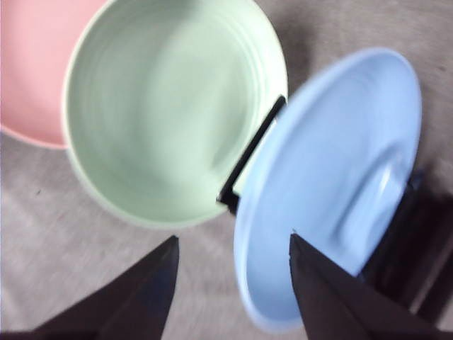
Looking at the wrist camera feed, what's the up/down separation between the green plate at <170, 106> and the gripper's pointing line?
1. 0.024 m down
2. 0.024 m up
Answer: 2
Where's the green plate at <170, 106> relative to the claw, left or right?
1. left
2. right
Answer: 1
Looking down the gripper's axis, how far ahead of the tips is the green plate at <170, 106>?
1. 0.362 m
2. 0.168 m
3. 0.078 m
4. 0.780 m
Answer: 2
